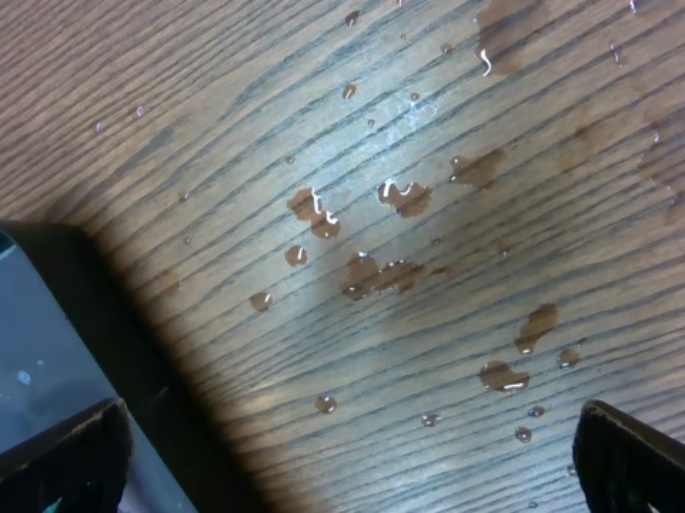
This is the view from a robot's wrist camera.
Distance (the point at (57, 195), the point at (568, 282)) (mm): 224
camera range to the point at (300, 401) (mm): 210
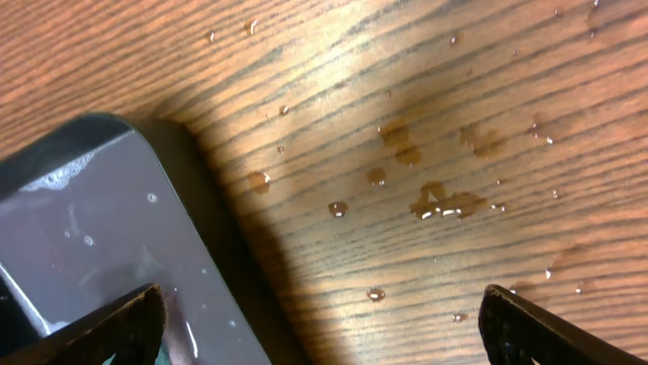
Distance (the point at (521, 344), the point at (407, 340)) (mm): 124
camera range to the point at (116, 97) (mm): 173
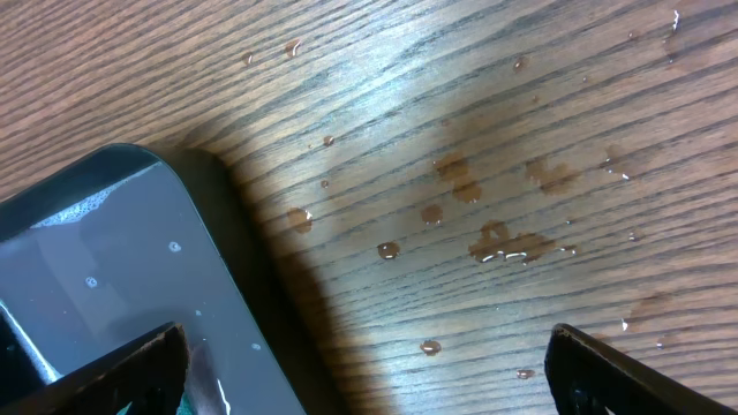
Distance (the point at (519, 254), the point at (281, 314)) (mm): 111
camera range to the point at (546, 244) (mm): 162
